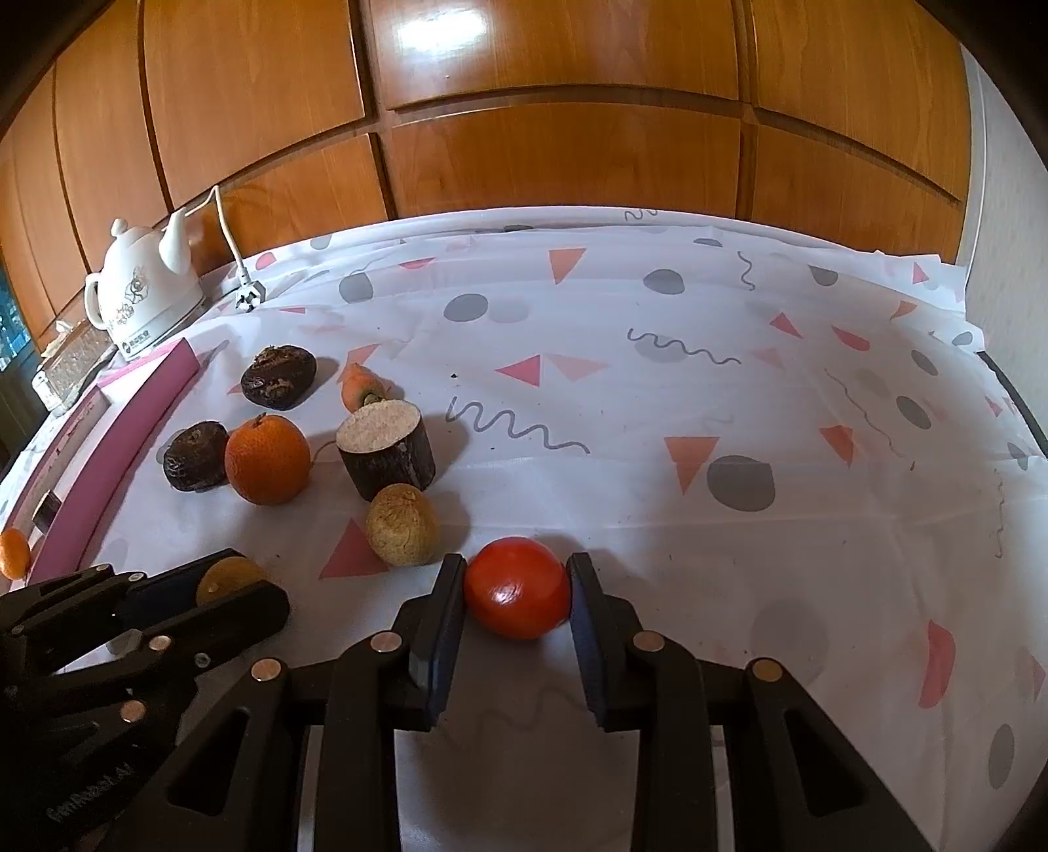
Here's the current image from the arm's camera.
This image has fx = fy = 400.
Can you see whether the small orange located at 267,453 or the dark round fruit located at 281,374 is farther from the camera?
the dark round fruit
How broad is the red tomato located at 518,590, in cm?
approx. 2.9 centimeters
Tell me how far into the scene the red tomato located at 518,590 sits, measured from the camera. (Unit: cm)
approx. 10.0 centimeters
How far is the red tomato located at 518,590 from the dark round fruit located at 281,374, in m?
approx. 0.181 meters
